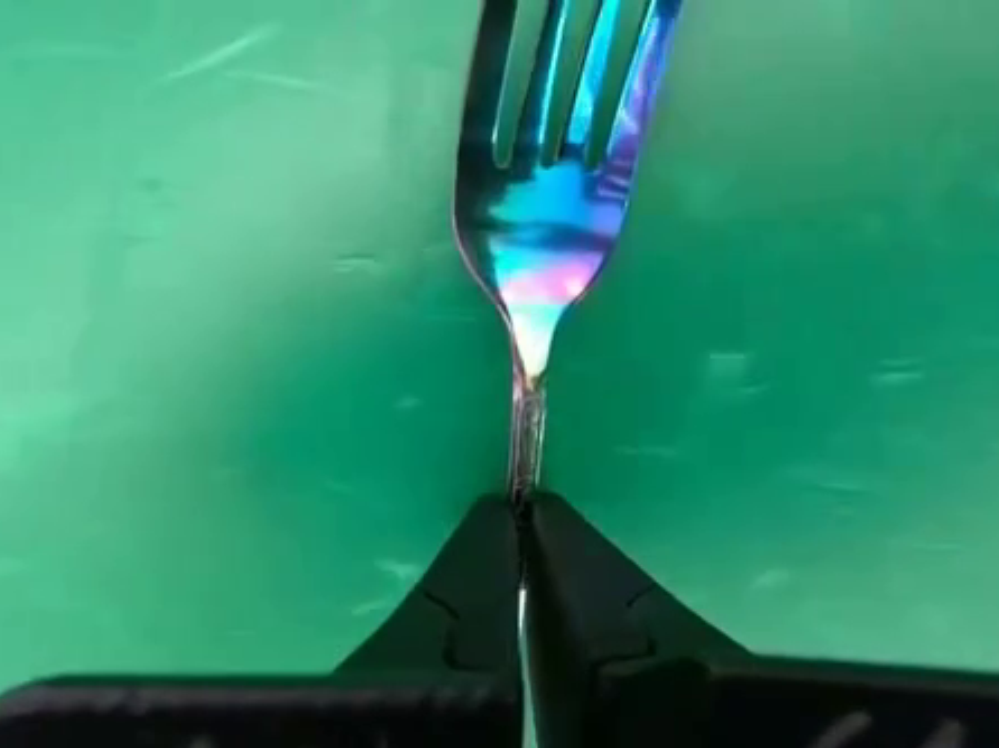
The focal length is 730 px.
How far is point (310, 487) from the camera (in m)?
0.12
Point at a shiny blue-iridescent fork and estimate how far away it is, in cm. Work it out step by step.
Position in the image: (540, 198)
Edge pixels: (453, 217), (608, 253)
Apparent span = √((608 - 453)² + (253 - 217)²) = 159 px
True span ≈ 2.2 cm
Distance from the camera = focal length · true span / apparent span = 730 · 2.2 / 159 = 10.1 cm
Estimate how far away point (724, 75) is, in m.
0.10
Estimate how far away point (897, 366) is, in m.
0.10
